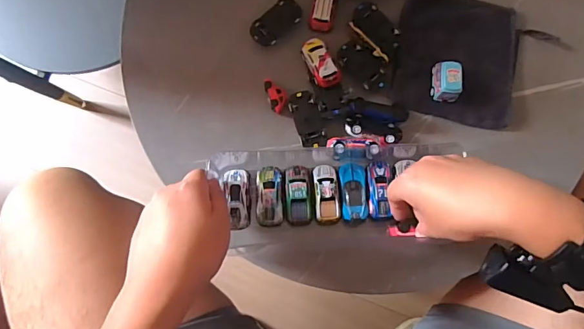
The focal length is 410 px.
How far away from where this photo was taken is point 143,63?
1.618ft

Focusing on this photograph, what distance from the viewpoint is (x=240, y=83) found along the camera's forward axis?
49.7cm

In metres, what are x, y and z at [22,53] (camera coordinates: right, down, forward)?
(-0.466, -0.194, 0.763)

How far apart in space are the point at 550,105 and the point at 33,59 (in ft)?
2.710

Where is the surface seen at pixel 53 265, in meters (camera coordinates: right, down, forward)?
(-0.247, 0.105, 0.456)

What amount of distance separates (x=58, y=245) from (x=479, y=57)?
20.37 inches

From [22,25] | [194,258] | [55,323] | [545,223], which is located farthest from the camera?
[22,25]

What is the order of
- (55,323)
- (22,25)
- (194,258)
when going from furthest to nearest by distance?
(22,25) → (55,323) → (194,258)

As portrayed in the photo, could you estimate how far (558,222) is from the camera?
11.00 inches

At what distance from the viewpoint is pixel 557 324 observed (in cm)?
44.4

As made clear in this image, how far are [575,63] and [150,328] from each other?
21.30 inches

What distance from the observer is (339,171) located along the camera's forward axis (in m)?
0.461

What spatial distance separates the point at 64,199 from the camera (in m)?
0.488

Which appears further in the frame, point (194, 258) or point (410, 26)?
point (410, 26)

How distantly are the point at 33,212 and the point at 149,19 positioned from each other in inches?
9.91

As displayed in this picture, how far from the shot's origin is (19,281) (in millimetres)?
454

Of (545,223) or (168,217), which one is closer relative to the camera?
(545,223)

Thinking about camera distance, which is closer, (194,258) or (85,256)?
(194,258)

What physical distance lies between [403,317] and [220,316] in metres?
0.453

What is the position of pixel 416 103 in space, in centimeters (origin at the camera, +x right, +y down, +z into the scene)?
(15.0, -7.2, 48.2)

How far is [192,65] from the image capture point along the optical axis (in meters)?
0.500

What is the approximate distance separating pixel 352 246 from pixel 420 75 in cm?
21.7

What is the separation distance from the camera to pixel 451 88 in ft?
1.469
